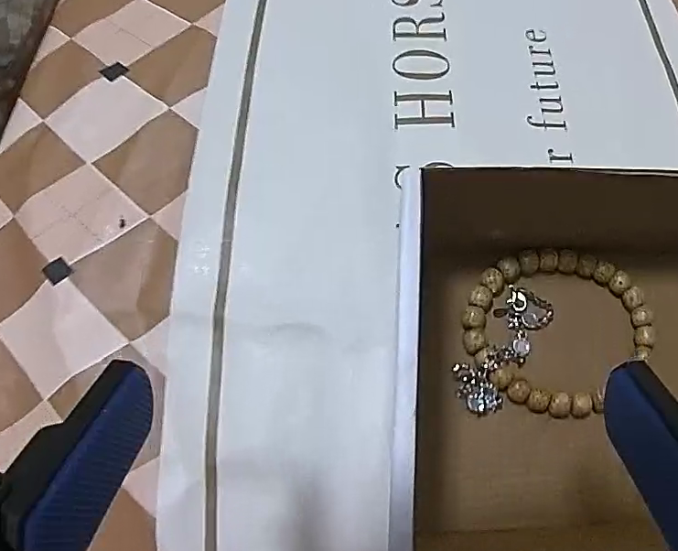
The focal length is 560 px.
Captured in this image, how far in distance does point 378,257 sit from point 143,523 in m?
0.15

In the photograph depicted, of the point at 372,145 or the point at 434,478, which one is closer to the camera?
the point at 434,478

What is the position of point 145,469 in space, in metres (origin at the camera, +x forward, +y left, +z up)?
(0.214, 0.080, -0.081)

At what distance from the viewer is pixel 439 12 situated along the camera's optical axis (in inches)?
10.86

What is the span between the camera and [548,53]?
26.1 centimetres

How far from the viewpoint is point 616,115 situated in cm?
24.6

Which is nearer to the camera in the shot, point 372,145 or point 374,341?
point 374,341

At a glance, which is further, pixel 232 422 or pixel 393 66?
pixel 393 66

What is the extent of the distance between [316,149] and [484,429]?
0.471ft

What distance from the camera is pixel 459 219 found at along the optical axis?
199mm

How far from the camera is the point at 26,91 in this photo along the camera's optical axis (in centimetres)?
28.8

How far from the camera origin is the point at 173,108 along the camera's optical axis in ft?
0.89

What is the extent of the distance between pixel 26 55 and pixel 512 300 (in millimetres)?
402

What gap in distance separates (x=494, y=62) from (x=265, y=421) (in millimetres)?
202

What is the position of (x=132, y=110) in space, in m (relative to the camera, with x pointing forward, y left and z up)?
(0.274, 0.111, 0.084)

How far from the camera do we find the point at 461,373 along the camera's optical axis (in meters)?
0.21

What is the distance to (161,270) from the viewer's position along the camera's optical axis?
0.24 meters
